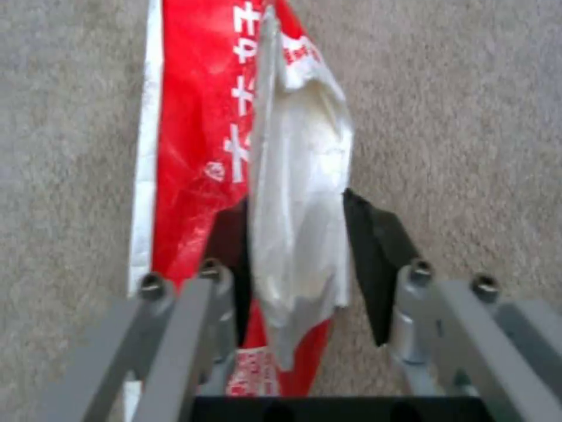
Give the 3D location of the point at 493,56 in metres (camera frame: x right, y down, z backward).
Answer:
(0.136, -0.075, -0.183)

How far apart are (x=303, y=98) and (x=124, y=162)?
0.294 ft

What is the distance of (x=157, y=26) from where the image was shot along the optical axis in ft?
0.457

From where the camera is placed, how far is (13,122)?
134 millimetres

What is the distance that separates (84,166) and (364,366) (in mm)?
157

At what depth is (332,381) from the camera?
14.2cm

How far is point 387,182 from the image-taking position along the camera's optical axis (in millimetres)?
160

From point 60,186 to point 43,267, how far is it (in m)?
0.029

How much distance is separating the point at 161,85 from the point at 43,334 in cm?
9.9

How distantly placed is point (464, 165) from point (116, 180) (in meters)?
0.192

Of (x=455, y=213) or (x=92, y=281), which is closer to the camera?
(x=92, y=281)

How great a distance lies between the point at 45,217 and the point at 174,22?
9.2cm

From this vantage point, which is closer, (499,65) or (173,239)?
(173,239)

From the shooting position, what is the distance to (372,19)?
17.2 cm

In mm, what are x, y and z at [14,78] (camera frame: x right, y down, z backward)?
(-128, -48, -136)

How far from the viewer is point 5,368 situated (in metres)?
0.121

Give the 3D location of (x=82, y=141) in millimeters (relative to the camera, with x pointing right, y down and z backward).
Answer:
(-97, -25, -137)

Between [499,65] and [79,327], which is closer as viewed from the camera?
[79,327]

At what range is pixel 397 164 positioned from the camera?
16.2 centimetres

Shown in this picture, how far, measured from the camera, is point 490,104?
0.178 m

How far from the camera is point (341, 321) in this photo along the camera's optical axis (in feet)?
0.481
